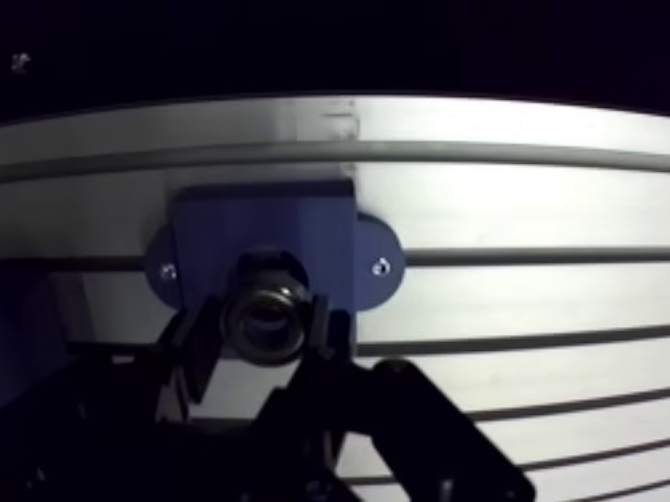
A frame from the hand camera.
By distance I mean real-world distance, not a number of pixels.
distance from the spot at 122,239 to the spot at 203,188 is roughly 52 millimetres
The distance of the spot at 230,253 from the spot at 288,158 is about 49 millimetres.
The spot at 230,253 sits 207 millimetres from the camera.
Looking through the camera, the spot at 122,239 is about 230 millimetres away.
